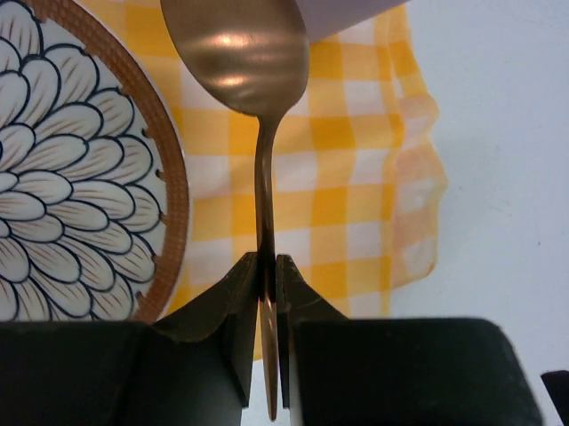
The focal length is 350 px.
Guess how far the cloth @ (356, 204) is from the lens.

23.1 centimetres

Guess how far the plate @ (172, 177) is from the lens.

17.0 centimetres

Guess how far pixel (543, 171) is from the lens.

33.3 centimetres

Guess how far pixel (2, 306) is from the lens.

16.8 centimetres

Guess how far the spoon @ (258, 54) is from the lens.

11.2 centimetres

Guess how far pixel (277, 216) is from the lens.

21.2 centimetres

